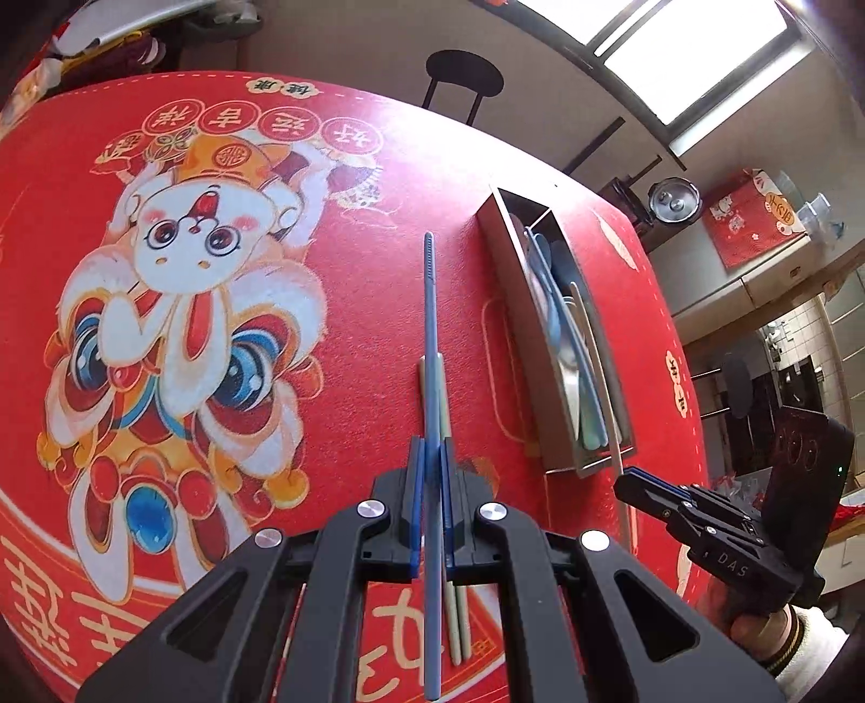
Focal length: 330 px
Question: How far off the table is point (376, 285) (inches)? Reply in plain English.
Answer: Its height is 0.0 inches.

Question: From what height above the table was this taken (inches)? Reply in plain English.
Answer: It's 7.8 inches up.

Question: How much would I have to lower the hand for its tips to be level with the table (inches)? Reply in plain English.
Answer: I'd estimate 3.1 inches.

